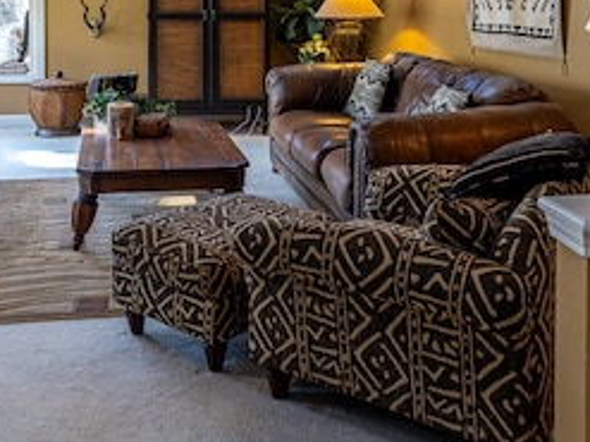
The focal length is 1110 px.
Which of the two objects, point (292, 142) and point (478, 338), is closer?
point (478, 338)

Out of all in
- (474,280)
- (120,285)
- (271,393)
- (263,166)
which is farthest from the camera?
(263,166)

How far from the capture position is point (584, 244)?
191cm

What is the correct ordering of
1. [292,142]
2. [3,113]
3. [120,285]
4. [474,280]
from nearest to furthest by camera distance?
[474,280], [120,285], [292,142], [3,113]

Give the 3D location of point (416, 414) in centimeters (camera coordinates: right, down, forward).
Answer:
(32, 50, 288)

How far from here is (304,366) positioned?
316cm

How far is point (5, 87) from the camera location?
981cm

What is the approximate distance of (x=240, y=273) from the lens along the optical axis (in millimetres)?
3635

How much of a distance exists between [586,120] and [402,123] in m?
0.94

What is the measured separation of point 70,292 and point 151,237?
0.90 m

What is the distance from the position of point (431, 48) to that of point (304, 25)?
1994mm

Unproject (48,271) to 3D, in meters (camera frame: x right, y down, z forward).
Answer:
(-1.08, 0.22, 4.95)

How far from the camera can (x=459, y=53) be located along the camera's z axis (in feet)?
22.5

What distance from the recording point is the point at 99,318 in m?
4.23

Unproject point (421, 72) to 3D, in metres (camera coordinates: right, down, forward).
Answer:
(0.73, -0.85, 6.32)

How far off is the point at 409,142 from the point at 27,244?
6.67ft

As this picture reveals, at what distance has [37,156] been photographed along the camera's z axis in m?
8.36

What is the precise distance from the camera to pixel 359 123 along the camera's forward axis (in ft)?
15.3

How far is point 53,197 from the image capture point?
6.69 meters

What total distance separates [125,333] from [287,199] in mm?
2618

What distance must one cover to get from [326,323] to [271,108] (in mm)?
4450

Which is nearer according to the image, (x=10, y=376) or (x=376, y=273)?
(x=376, y=273)

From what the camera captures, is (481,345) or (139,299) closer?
(481,345)
